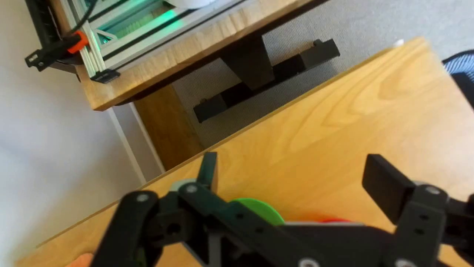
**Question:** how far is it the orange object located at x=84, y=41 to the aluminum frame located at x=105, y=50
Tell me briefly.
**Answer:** About 4.1 cm apart.

